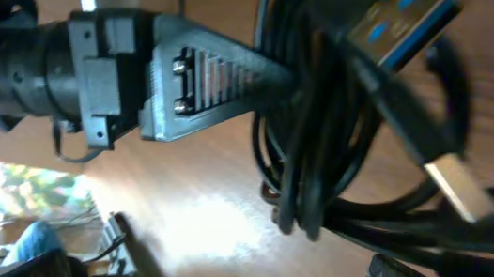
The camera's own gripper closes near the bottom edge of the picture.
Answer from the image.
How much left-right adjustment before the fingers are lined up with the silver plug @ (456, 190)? Should be 6.3 centimeters right.
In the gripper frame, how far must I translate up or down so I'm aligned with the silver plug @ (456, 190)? The silver plug @ (456, 190) is 2.9 centimeters up.
